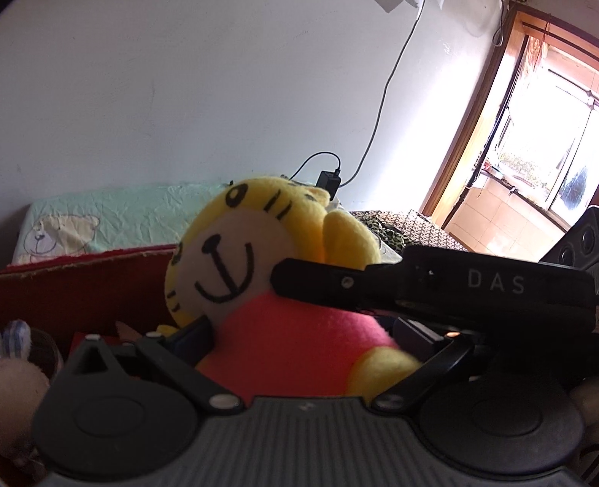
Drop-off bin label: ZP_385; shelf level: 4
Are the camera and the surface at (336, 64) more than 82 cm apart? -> Nope
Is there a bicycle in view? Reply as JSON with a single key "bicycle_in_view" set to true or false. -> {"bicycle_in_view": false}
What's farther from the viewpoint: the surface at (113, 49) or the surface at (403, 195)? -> The surface at (403, 195)
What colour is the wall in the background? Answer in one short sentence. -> The wall is white.
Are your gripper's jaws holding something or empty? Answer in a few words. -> Holding a plush toy.
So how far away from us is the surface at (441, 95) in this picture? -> 98.9 cm
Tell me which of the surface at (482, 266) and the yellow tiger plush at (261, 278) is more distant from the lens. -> The yellow tiger plush at (261, 278)
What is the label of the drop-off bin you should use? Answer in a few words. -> Bin ZP_385
